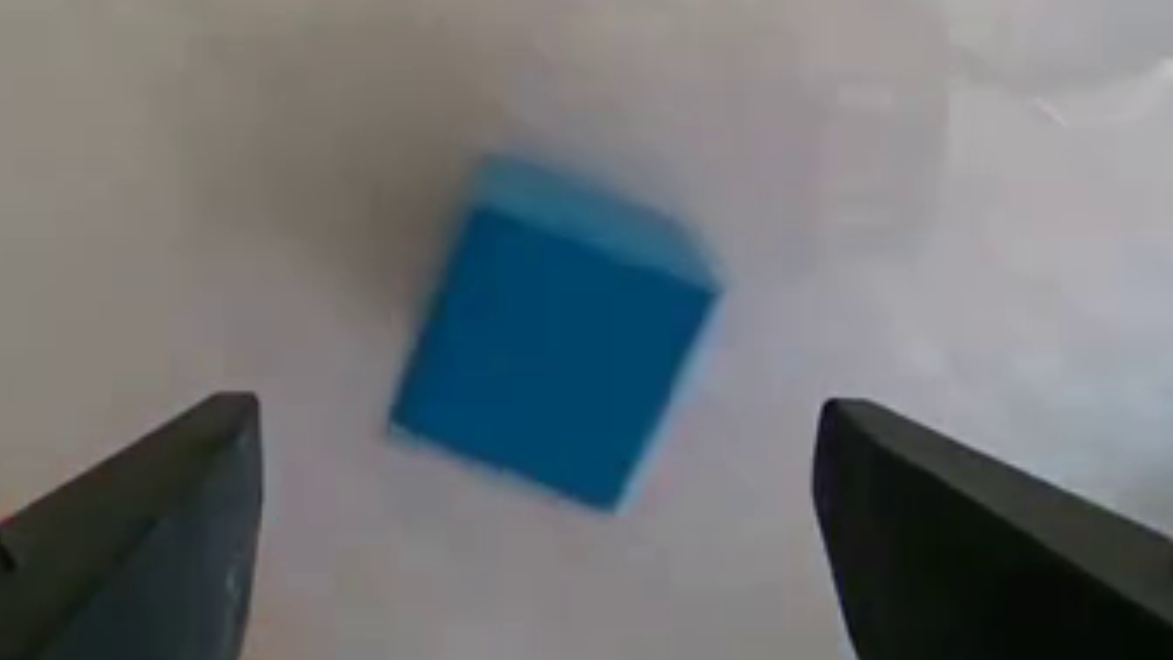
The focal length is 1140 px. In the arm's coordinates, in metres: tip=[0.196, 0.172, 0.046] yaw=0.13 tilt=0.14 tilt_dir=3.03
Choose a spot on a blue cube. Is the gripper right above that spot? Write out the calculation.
Blue cube: pixel (549, 333)
Going straight down, the gripper lands at: (559, 305)
Offset right in the picture: about -0.001 m
Offset up in the picture: about -0.004 m
Picture right, in the arm's axes = (cos(yaw), sin(yaw)) = (cos(0.13), sin(0.13)) = (0.992, 0.130)
Picture up, in the arm's axes = (-sin(yaw), cos(yaw)) = (-0.130, 0.992)
Move = offset right * picture right + offset up * picture up = -0.001 * (0.992, 0.130) + (-0.004) * (-0.130, 0.992) = (0.000, -0.004) m
Target = tip + move = (0.196, 0.172) + (0.000, -0.004) = (0.196, 0.168) m
Length of the move = sqrt(0.000^2 + (-0.004)^2) = 0.004 m
Lined up (within 0.02 m)? 0.004 < 0.02, so yes
